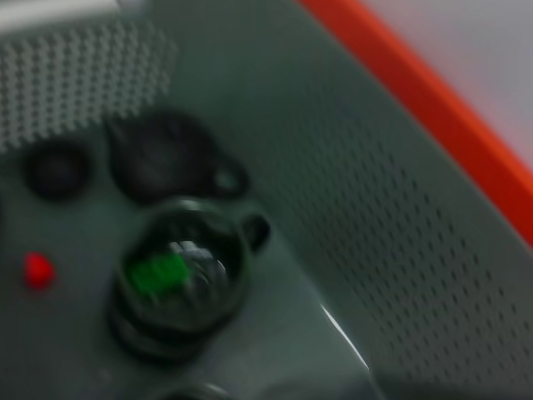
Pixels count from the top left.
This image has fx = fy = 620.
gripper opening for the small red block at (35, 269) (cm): 1.9
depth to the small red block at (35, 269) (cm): 39.8
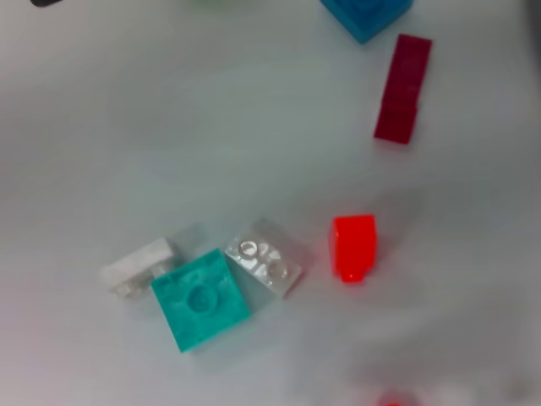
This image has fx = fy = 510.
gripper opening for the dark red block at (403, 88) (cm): 1.6
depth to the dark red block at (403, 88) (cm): 23.2
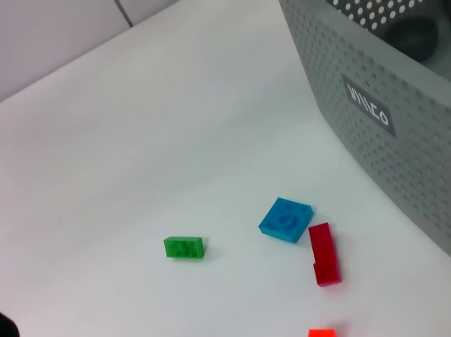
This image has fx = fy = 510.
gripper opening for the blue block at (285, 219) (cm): 3.4
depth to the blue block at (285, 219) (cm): 40.0
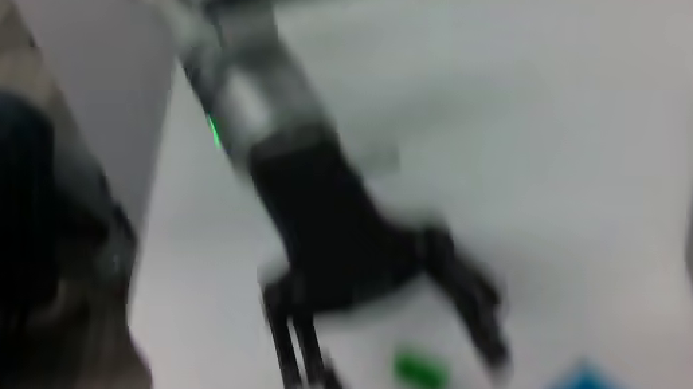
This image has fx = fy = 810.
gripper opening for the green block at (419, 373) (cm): 1.9
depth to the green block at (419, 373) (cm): 45.3
